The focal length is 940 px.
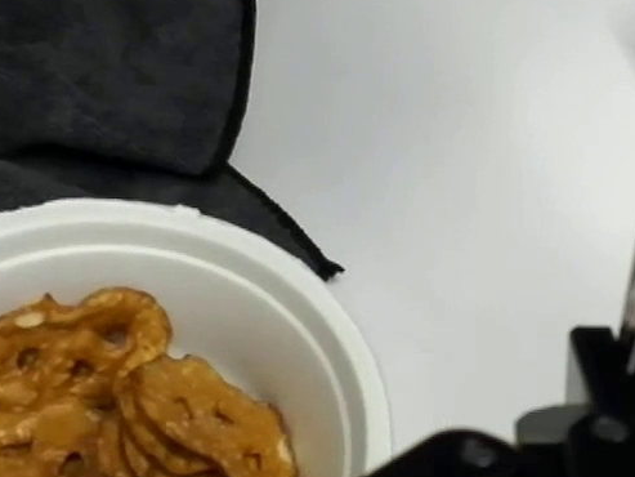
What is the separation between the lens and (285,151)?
42.0 cm

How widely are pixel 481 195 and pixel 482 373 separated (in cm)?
9.6

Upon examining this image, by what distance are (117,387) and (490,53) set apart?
0.288m

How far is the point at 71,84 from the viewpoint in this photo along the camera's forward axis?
37.6 centimetres

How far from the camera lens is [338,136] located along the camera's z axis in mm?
431

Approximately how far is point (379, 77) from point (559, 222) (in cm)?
11.4

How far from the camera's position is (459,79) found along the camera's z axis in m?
0.472

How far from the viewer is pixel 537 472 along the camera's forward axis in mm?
123

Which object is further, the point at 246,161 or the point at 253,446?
the point at 246,161

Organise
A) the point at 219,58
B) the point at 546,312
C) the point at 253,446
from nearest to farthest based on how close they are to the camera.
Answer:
the point at 253,446
the point at 546,312
the point at 219,58

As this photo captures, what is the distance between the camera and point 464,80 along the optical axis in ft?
1.551

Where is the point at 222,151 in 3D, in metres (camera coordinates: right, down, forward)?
(-0.038, -0.035, 0.395)

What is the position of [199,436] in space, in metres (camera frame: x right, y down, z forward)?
(-0.033, 0.057, 0.275)

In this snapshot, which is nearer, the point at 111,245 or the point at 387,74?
the point at 111,245

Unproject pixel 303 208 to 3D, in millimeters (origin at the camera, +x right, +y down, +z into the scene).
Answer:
(-5, -12, 400)

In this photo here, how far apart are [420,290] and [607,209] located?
0.362 feet

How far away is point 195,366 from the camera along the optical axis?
0.296 metres

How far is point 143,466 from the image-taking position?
0.269m

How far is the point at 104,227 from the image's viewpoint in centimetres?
30.5

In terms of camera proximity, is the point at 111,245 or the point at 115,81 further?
the point at 115,81

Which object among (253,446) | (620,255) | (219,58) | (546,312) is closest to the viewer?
(253,446)

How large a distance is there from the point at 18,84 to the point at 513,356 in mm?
212

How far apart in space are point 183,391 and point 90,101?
5.43 inches
